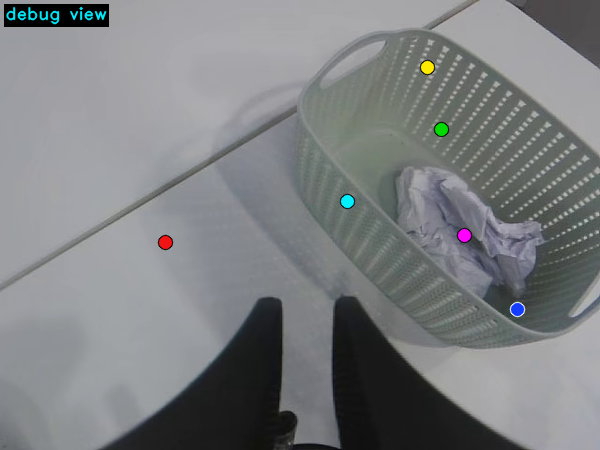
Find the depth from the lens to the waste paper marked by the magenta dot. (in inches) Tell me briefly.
Roughly 13.6 inches from the viewpoint.
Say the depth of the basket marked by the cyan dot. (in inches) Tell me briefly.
Looks like 10.9 inches.
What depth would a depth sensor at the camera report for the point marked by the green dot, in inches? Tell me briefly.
Roughly 15.3 inches from the viewpoint.
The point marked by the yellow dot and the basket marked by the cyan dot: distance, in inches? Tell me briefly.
Looks like 6.0 inches.
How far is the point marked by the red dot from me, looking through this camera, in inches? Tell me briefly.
Maybe 12.8 inches.
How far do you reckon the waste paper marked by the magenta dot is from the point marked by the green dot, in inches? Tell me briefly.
Approximately 3.8 inches.
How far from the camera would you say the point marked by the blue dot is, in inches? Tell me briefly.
It's 12.6 inches away.
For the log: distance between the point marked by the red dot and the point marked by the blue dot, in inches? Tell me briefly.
My estimate is 9.8 inches.
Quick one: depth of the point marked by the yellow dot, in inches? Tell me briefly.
It's roughly 14.2 inches from the lens.
